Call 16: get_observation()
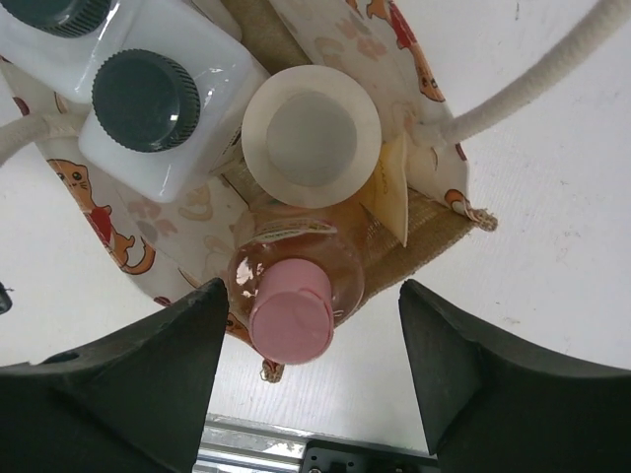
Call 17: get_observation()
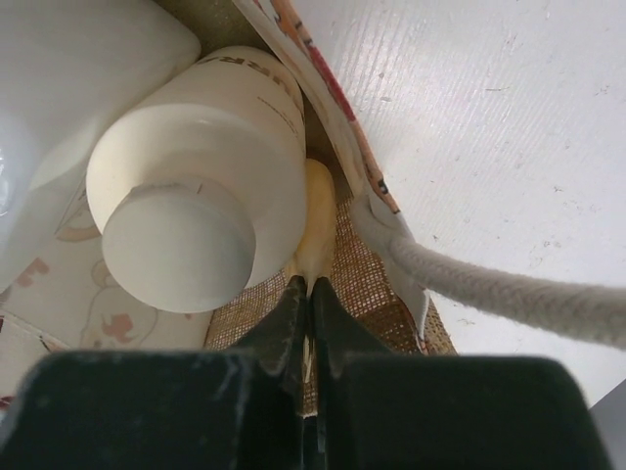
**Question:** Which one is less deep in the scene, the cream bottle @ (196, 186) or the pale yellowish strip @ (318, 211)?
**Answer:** The cream bottle

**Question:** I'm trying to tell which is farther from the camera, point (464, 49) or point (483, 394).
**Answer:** Point (464, 49)

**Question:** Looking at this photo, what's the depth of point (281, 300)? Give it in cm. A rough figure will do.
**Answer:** 12 cm

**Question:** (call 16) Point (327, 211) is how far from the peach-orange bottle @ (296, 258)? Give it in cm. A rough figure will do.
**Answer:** 4 cm

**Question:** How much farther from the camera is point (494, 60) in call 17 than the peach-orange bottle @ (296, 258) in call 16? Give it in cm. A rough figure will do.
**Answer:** 6 cm

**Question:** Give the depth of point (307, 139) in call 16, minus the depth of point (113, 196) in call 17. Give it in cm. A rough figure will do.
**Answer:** 5 cm

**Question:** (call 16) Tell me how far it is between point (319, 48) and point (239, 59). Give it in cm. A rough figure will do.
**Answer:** 12 cm

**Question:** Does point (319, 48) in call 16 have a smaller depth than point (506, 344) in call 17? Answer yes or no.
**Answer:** Yes

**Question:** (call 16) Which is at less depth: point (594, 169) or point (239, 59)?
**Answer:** Point (239, 59)

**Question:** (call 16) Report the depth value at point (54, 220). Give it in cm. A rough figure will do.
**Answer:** 33 cm

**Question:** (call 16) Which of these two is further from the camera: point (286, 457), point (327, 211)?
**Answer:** Point (286, 457)

